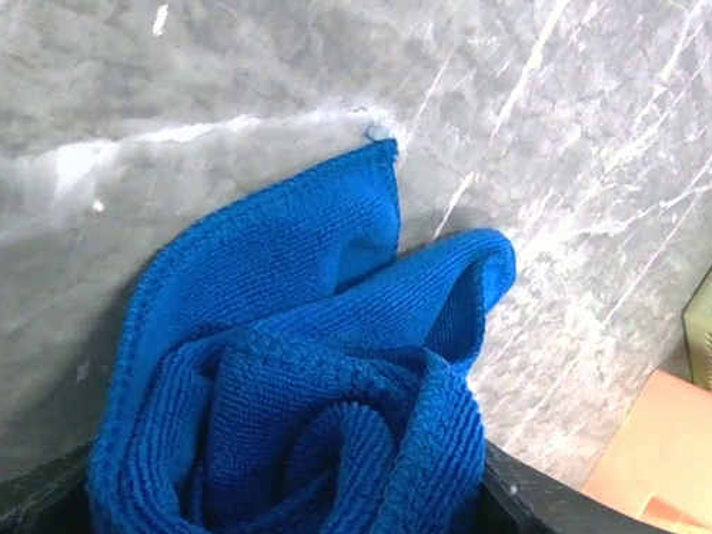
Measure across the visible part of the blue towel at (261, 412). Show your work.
True span: about 6.8 cm
Edges: (110, 387), (485, 449)
Span in the image = sqrt((485 - 110)^2 + (449 - 387)^2) = 380 px
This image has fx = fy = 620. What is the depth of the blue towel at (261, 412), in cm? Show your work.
Depth = focal length * true span / span in the image = 620 * 6.8 / 380 = 11.1 cm
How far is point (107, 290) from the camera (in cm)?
12.6
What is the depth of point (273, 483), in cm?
12.1
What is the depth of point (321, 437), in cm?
11.6
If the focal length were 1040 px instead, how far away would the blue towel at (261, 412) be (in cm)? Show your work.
Depth = focal length * true span / span in the image = 1040 * 6.8 / 380 = 18.6 cm
